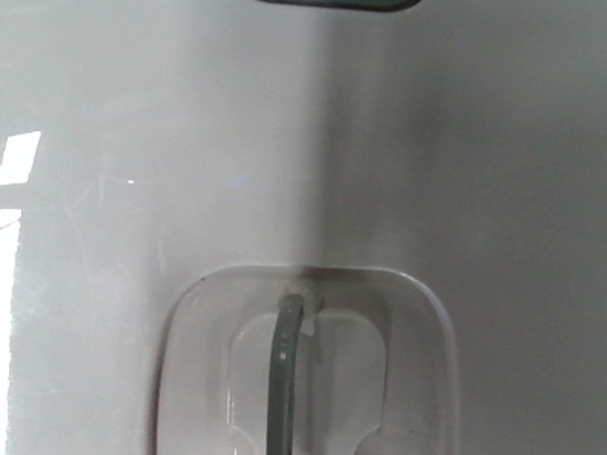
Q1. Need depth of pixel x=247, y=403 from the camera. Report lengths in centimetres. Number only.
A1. 20

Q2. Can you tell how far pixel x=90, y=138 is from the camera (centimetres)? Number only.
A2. 19

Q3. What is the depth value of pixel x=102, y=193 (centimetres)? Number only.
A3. 20

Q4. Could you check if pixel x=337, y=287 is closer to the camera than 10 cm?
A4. no

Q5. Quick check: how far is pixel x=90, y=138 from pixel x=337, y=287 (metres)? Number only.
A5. 0.10

